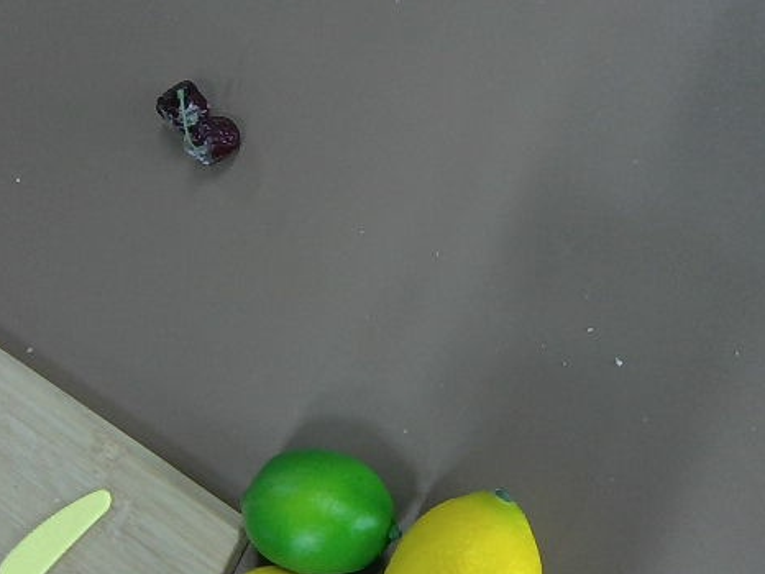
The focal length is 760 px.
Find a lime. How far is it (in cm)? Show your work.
Pixel: (319, 509)
Edges: (243, 512), (393, 512)
Size in the image = 393 - 243 = 150 px
True size: about 6.6 cm
Distance from the camera = focal length * true size / size in the image = 760 * 6.6 / 150 = 33.4 cm
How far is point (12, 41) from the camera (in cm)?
46.5
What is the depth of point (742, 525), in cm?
33.0
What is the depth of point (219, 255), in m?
0.410
